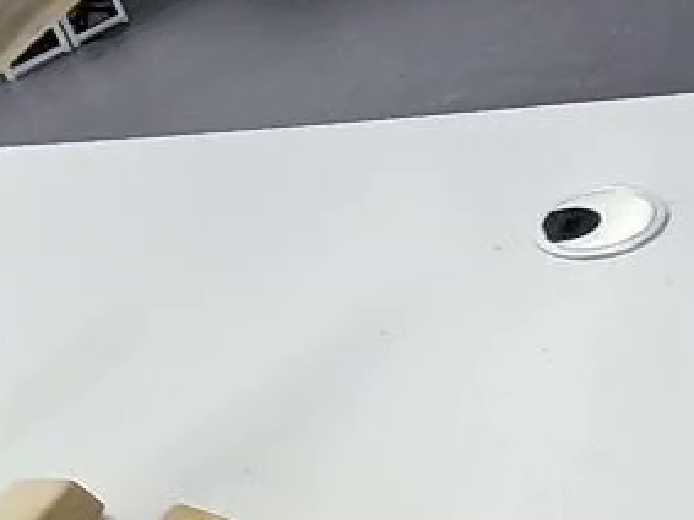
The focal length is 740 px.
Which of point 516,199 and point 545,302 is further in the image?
point 516,199

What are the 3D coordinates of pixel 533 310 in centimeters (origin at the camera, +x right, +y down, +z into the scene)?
(7.5, 2.0, 30.0)

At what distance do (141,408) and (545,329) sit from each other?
0.178m

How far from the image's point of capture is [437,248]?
36.2cm

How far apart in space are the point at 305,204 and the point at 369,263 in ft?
0.321

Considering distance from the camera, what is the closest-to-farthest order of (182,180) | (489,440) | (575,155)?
(489,440) → (575,155) → (182,180)

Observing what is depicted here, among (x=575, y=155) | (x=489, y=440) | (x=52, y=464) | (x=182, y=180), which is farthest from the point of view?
(x=182, y=180)

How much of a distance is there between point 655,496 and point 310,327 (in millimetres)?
171

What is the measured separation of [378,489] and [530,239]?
151 millimetres

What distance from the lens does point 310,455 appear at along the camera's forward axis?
0.269m

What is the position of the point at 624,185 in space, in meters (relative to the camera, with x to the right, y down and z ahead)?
(0.131, -0.035, 0.357)

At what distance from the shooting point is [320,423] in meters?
0.283

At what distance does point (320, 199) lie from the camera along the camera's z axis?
452 mm

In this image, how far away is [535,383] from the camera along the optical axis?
0.264m

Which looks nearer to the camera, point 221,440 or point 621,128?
point 221,440

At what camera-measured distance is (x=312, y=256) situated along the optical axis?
0.397m

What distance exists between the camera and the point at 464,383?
27.6cm

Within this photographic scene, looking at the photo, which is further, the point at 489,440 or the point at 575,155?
the point at 575,155

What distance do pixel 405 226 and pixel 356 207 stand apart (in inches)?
1.87

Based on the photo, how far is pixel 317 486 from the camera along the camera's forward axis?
0.254 m

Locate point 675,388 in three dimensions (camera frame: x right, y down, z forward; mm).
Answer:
(106, 42, 242)

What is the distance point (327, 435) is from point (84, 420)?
0.418 feet

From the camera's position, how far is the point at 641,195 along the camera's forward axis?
34.5 cm
